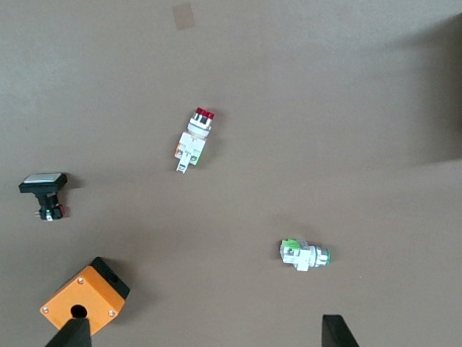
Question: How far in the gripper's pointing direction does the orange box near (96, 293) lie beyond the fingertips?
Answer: 32.5 centimetres in the pointing direction.

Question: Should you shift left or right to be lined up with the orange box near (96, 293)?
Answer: That's left.

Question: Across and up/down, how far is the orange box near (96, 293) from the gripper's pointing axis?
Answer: Move 16.5 centimetres left and 11.6 centimetres down.

